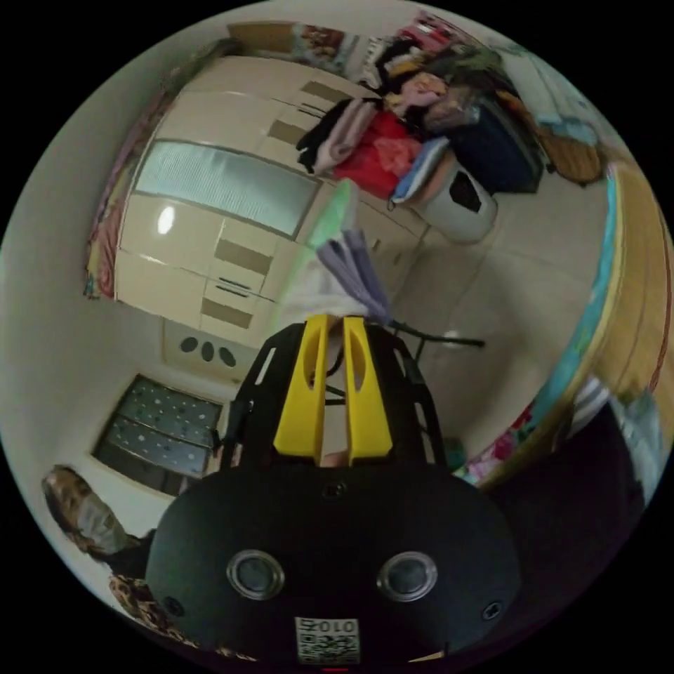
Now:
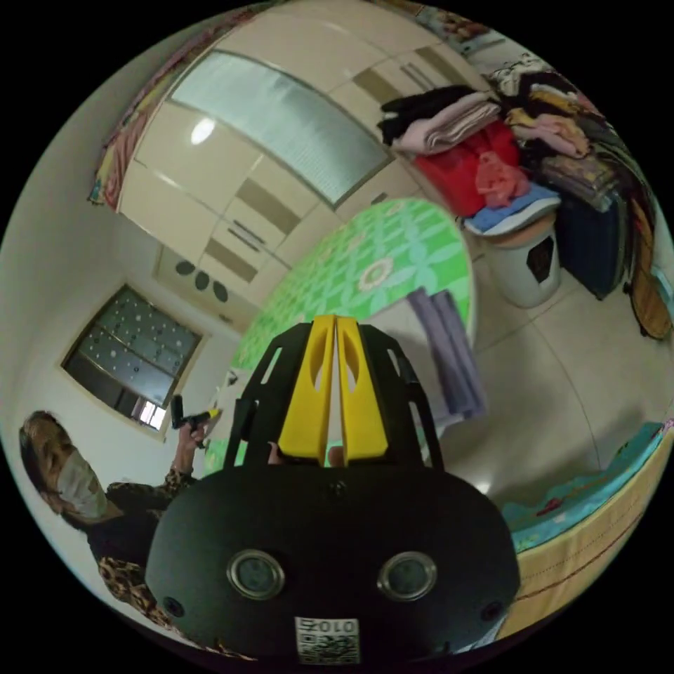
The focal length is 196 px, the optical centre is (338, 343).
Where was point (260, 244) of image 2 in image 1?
[246, 291]
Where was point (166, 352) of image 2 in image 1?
[192, 427]
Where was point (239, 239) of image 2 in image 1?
[228, 292]
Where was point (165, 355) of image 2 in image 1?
[191, 430]
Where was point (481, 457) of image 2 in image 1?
[511, 376]
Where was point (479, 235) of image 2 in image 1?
[404, 202]
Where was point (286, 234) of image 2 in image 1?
[264, 274]
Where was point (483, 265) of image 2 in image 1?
[434, 232]
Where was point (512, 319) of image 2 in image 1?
[474, 254]
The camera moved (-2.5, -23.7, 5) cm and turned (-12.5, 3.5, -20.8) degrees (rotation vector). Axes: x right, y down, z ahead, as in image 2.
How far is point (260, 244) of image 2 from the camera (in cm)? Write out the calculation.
Match in image 1: (246, 291)
Lens distortion: too large to triangulate
Depth by eye ≈ 101.5 cm
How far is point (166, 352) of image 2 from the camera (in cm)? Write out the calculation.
Match in image 1: (192, 427)
Lens distortion: too large to triangulate
Depth by eye ≈ 176.0 cm
